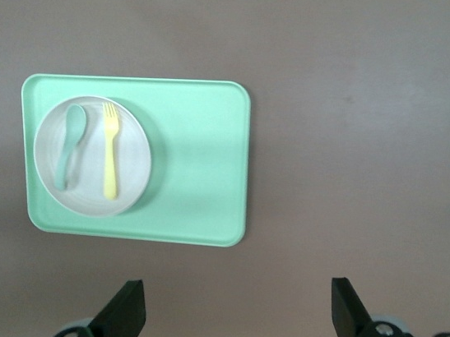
How should the jaws travel relative to themselves to get to the tray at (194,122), in m?

Left 0.090 metres, up 0.093 metres and forward 0.359 metres.

The fork closer than 0.84 metres to the fingertips? Return a boolean.

True

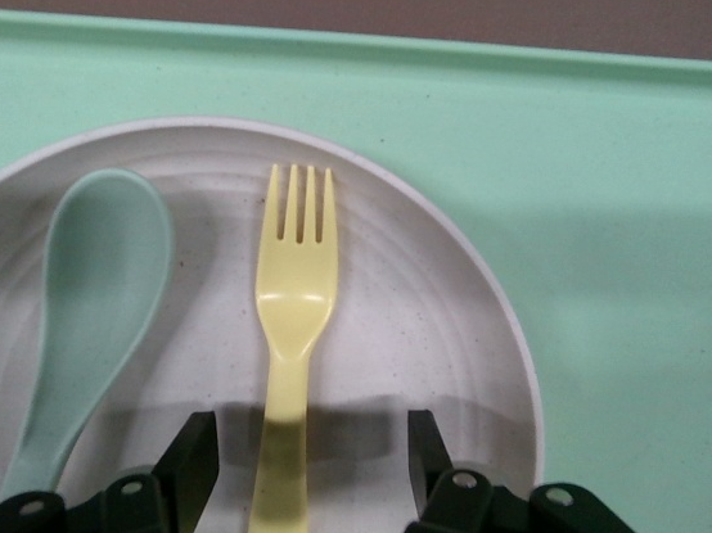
How should the jaws travel relative to themselves to get to the tray at (594,172), in m?

Right 0.099 metres, up 0.086 metres and forward 0.021 metres.

The plate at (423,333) closer than 0.03 metres to the fingertips? Return a boolean.

False

